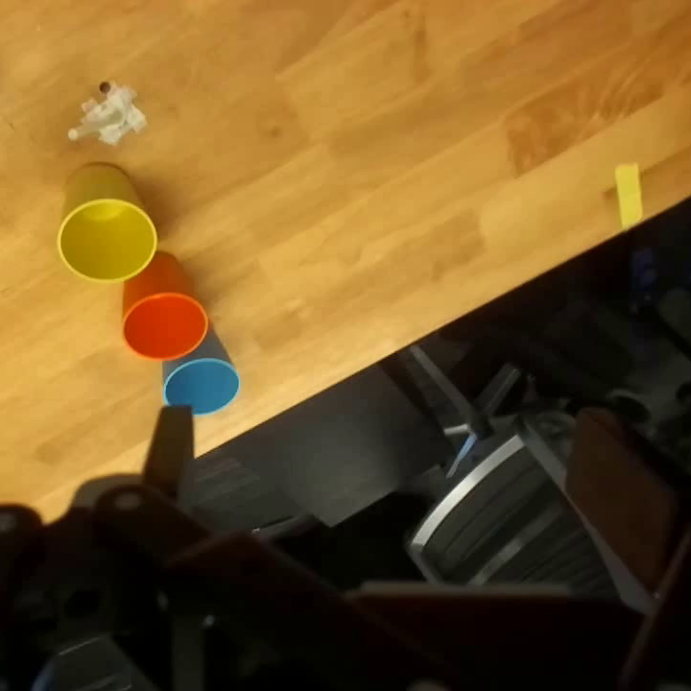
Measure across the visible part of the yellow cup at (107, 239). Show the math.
True span ≈ 9.5 cm
Opposite edges: (100, 281), (119, 169)
Apparent span = √((119 − 100)² + (281 − 169)²) = 114 px
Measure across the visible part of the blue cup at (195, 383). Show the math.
True span ≈ 7.8 cm
Opposite edges: (167, 404), (229, 359)
Apparent span = √((229 − 167)² + (404 − 359)²) = 77 px
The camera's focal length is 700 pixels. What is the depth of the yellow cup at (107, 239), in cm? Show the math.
Depth = focal length × true span / apparent span = 700 × 9.5 / 114 = 58.3 cm
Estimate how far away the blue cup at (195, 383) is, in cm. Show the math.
Depth = focal length × true span / apparent span = 700 × 7.8 / 77 = 70.9 cm
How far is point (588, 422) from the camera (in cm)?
15.4
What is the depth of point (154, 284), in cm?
61.6
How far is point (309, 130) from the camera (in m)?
0.62
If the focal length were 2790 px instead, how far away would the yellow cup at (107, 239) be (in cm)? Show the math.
Depth = focal length × true span / apparent span = 2790 × 9.5 / 114 = 232.5 cm
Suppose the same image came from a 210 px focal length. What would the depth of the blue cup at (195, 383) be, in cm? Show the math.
Depth = focal length × true span / apparent span = 210 × 7.8 / 77 = 21.3 cm
